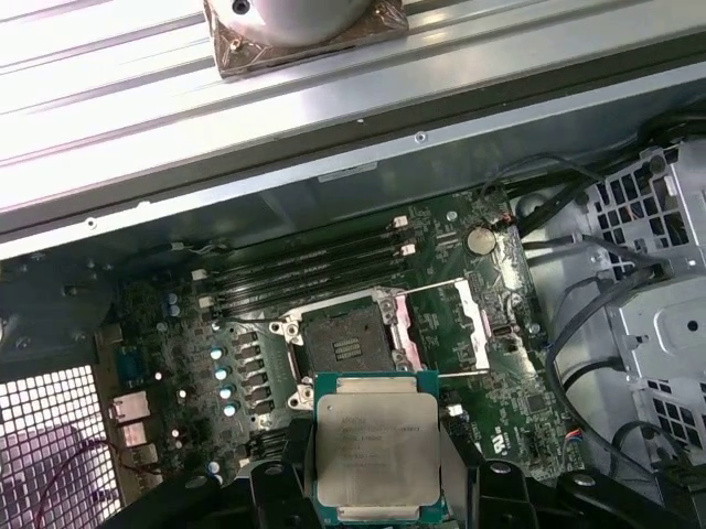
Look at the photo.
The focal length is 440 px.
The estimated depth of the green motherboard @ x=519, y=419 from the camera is 12.3 inches.
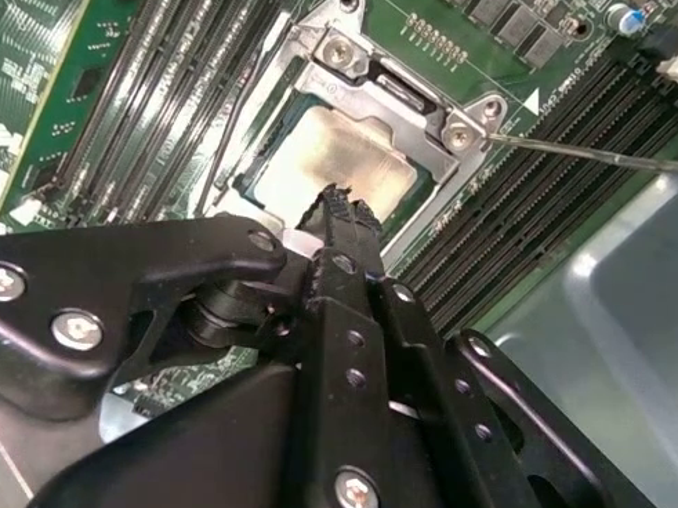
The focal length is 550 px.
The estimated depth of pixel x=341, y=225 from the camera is 5.8 inches.
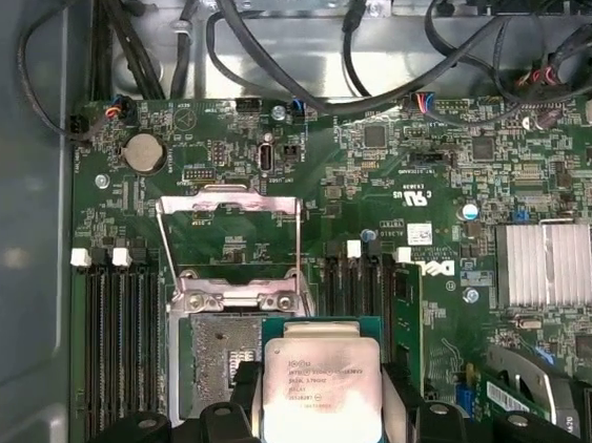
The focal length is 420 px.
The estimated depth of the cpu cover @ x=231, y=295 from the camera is 8.3 inches.
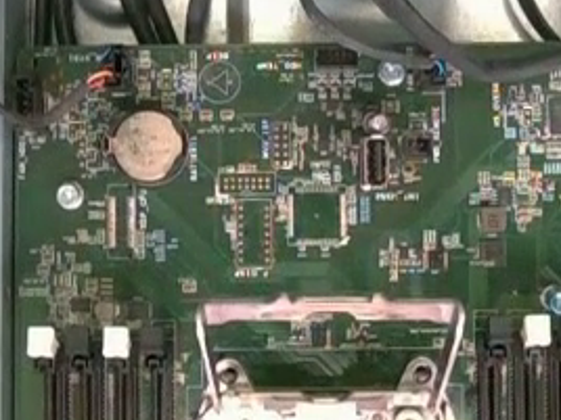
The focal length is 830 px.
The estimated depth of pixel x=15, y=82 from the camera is 9.3 inches.
